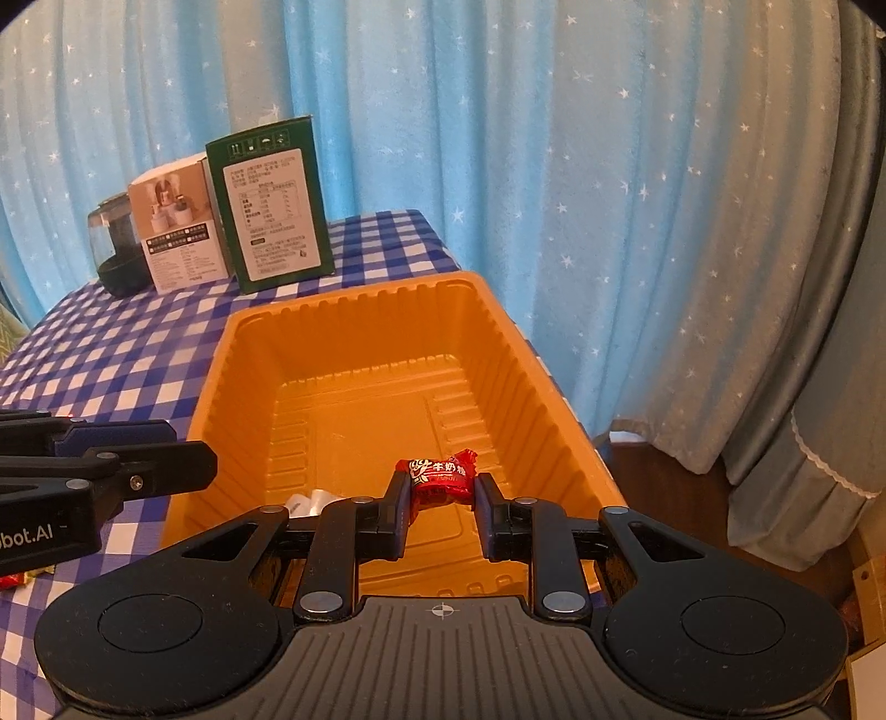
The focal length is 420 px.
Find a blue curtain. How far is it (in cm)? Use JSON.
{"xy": [554, 166], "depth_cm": 66.0}
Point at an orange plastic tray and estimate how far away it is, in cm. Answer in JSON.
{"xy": [233, 355], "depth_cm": 27.7}
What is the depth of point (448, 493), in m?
0.139
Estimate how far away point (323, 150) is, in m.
0.678
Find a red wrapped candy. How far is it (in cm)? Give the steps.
Pixel: (443, 477)
Endpoints: (436, 459), (444, 505)
Size in pixels = √((444 - 436)² + (505 - 459)²) = 47 px
Physical size ≈ 1.7 cm
Distance = focal length · physical size / size in pixels = 420 · 1.7 / 47 = 15.2 cm
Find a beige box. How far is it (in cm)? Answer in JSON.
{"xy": [178, 233], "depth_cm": 47.0}
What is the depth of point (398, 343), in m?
0.343
